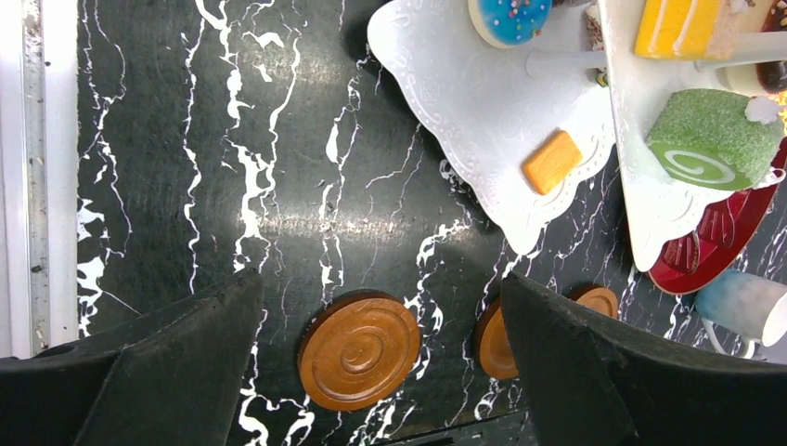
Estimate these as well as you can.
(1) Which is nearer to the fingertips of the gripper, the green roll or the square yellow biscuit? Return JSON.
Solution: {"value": "green roll"}
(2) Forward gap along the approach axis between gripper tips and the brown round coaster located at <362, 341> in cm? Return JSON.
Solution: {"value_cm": 6.2}
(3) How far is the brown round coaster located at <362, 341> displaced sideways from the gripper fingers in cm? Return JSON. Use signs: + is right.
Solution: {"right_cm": -1.8}
